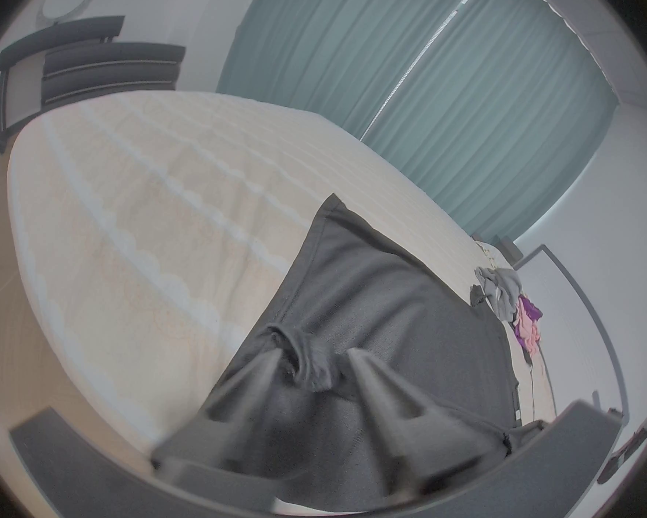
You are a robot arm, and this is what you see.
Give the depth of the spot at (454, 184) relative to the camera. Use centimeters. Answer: Its depth is about 134.4cm.
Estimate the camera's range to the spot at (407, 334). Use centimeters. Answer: That's 19.3cm.
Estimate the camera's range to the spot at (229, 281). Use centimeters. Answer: It's 13.3cm away.
